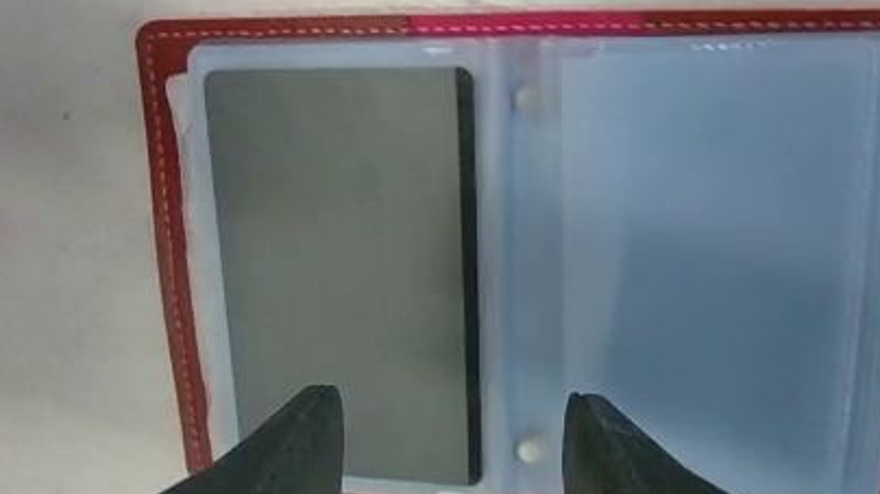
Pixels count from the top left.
Pushing it toward the image centre, which direction does the card holder at (x=722, y=270) go: right or left?
Left.
Suppose someone pokes the card holder at (x=722, y=270) so it slides left in the picture; does it go toward the centre or away from the centre of the frame?
Toward the centre.
